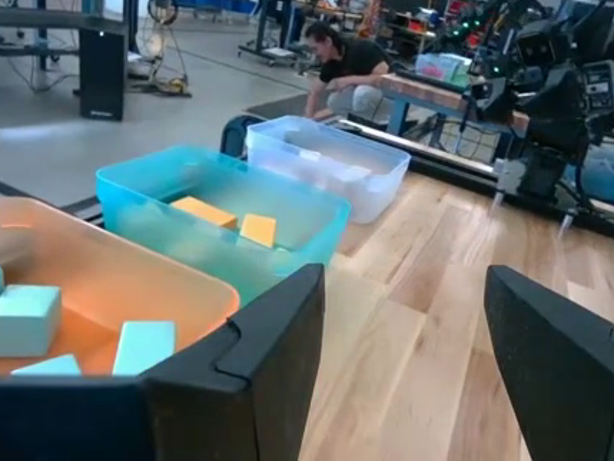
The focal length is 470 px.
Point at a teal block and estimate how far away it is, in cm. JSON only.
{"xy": [146, 337], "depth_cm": 26.6}
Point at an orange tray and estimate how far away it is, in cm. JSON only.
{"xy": [125, 284], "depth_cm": 29.8}
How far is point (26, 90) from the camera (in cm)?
328.5
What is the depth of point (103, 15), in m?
3.34
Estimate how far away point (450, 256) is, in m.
0.52
